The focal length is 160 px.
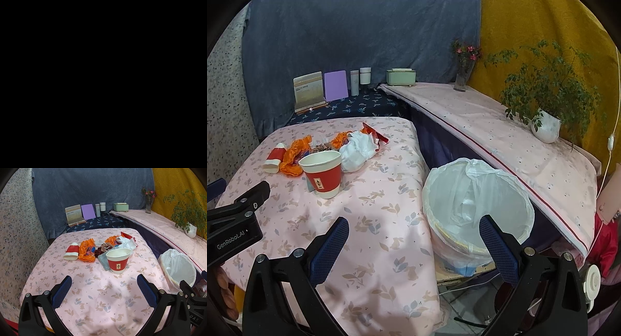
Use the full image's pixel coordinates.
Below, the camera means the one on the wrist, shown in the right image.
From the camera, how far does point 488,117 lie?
0.659 meters

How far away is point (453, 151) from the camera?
2.574 ft

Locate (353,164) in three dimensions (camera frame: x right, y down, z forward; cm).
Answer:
(-13.7, -2.2, 33.8)

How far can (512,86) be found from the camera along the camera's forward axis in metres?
0.562

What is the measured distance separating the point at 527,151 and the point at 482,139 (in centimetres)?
18.7

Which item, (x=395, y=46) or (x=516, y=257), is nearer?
(x=516, y=257)

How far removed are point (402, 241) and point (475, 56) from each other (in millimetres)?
1223

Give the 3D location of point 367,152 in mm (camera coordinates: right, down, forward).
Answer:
(-117, -53, 380)

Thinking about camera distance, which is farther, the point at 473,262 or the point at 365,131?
the point at 365,131

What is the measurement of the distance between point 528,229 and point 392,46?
126.1 cm

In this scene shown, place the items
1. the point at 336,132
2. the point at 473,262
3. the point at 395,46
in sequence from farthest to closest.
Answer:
the point at 395,46 → the point at 336,132 → the point at 473,262

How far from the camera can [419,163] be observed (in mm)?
419

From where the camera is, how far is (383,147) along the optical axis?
436 millimetres

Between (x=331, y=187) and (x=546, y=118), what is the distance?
820 mm

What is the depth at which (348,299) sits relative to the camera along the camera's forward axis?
0.161 metres

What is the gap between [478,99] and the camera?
94.1cm

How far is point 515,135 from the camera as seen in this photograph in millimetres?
554

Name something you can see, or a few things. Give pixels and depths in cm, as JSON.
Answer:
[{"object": "lined bin", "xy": [475, 204], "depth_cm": 44.9}]
